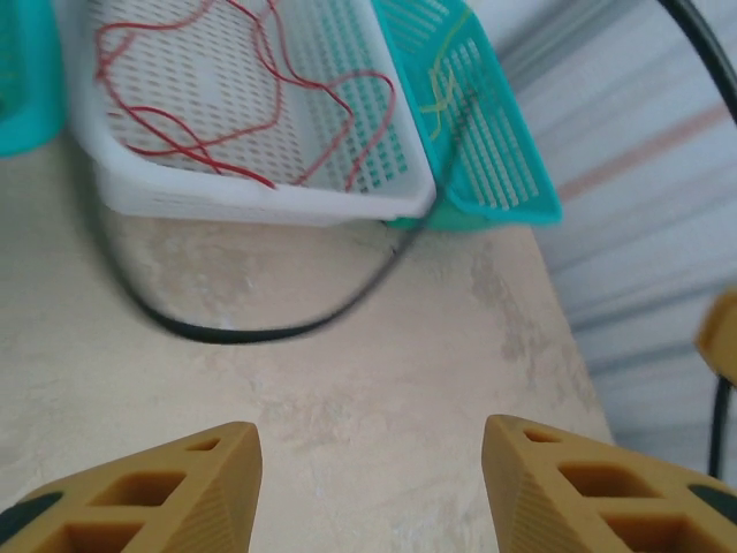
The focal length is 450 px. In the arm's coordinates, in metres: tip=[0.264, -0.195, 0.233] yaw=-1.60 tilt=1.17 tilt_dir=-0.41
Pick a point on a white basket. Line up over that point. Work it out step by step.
White basket: pixel (200, 72)
Going straight down, the gripper lands at: (92, 505)
Offset right in the image ≈ -0.022 m (measured parallel to the ground, though from here the point appears right of the landing spot)
Offset up in the image ≈ 0.333 m
Image right, in the arm's axes = (cos(yaw), sin(yaw)) = (cos(-1.60), sin(-1.60)) = (-0.029, -1.000)
Image up, in the arm's axes = (-sin(yaw), cos(yaw)) = (1.000, -0.029)
Move = offset right * image right + offset up * image up = -0.022 * (-0.029, -1.000) + 0.333 * (1.000, -0.029) = (0.334, 0.012) m
Target = tip + move = (0.264, -0.195) + (0.334, 0.012) = (0.598, -0.183) m
Length of the move = sqrt(0.334^2 + 0.012^2) = 0.334 m
Lined up already (within 0.02 m)? 0.334 >= 0.02, so no
